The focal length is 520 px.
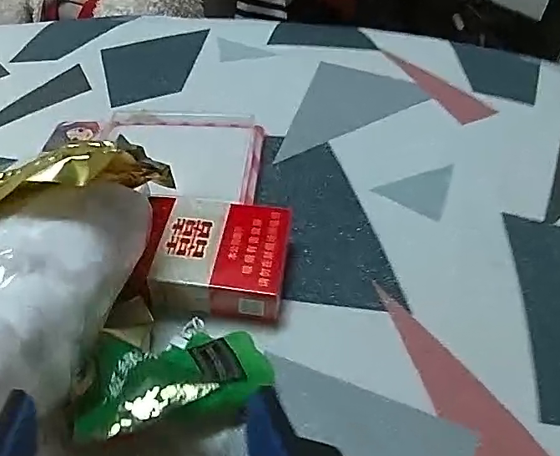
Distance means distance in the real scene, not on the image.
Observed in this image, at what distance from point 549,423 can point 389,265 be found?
11.9cm

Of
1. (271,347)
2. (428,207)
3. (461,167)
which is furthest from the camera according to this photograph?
(461,167)

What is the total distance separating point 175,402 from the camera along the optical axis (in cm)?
16.3

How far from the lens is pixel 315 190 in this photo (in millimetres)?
315

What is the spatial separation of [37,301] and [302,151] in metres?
0.220

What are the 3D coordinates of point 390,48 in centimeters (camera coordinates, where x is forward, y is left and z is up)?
(47.2, -11.4, 17.2)

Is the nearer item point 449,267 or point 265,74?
point 449,267

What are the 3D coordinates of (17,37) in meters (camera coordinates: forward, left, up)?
(0.511, 0.288, 0.230)

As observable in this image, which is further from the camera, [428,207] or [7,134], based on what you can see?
[7,134]

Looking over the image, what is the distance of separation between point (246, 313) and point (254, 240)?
0.115 ft

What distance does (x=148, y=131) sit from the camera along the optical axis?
13.54 inches

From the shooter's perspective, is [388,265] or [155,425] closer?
[155,425]

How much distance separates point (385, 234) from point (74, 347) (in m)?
0.184

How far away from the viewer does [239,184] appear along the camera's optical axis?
30.5 centimetres

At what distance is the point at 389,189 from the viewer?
318 mm

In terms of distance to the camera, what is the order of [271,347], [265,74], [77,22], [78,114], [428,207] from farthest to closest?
[77,22] > [265,74] > [78,114] > [428,207] > [271,347]

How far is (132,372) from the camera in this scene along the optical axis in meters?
0.174

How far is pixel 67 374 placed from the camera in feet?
0.533

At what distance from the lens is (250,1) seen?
686 millimetres

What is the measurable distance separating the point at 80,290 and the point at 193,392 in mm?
55

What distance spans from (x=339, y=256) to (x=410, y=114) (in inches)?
6.44

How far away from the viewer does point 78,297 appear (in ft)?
0.565

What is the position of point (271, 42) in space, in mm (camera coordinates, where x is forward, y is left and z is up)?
(472, 1, 177)
